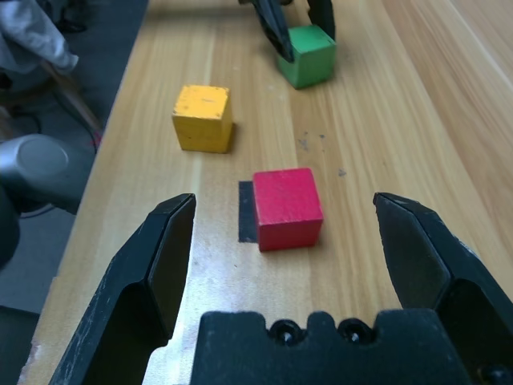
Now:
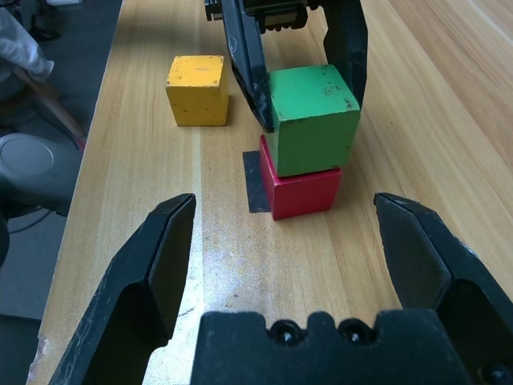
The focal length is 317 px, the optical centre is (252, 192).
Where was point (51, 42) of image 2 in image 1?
[78, 35]
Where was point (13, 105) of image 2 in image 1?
[36, 95]
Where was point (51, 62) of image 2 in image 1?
[76, 57]
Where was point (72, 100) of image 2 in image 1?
[92, 93]
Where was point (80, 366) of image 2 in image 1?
on the gripper
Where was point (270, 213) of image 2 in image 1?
[257, 244]
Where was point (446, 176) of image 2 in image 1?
hidden
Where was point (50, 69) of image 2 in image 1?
[74, 63]
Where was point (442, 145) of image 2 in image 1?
[429, 190]
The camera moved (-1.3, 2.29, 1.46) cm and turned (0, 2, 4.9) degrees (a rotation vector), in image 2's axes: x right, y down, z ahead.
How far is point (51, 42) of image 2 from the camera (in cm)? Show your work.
Same point in image 1: (78, 35)
Lens distortion: small
Corrected for the turn = (78, 35) rotated by (0, -2, -4.9) degrees = (50, 48)
Shift in y = 48 - 42 = 6 px, too small to triangulate
Depth by eye: about 154.9 cm
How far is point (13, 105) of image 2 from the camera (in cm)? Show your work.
Same point in image 1: (36, 95)
Lens distortion: small
Corrected for the turn = (36, 95) rotated by (0, -2, -4.9) degrees = (12, 112)
Shift in y = 112 - 105 = 7 px, too small to triangulate
Depth by eye: about 104.9 cm
